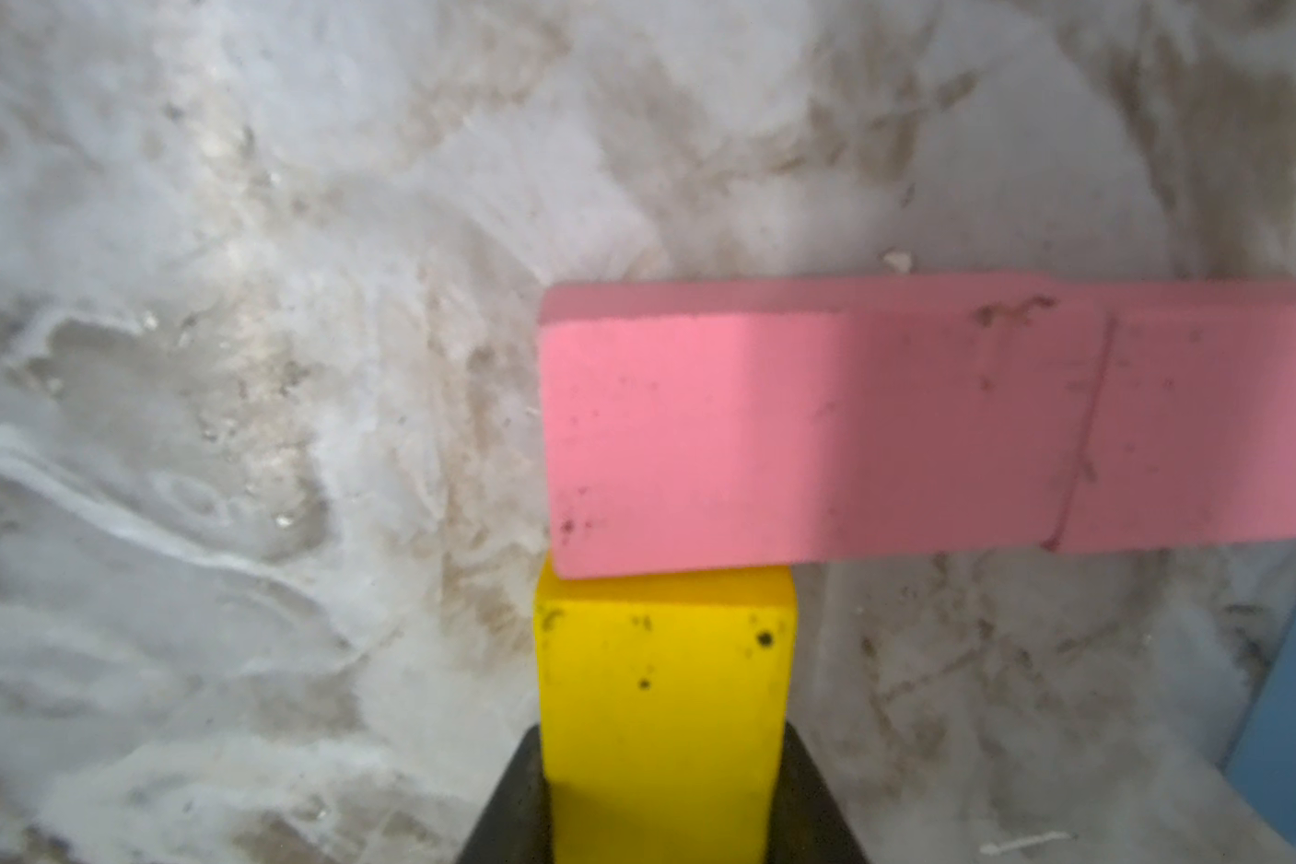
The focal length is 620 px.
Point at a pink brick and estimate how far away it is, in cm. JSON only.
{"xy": [793, 418], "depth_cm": 6.7}
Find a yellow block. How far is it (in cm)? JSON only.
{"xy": [664, 656], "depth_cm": 7.4}
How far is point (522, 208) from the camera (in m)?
0.07
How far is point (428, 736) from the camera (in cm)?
9.5
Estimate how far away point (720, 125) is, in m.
0.07
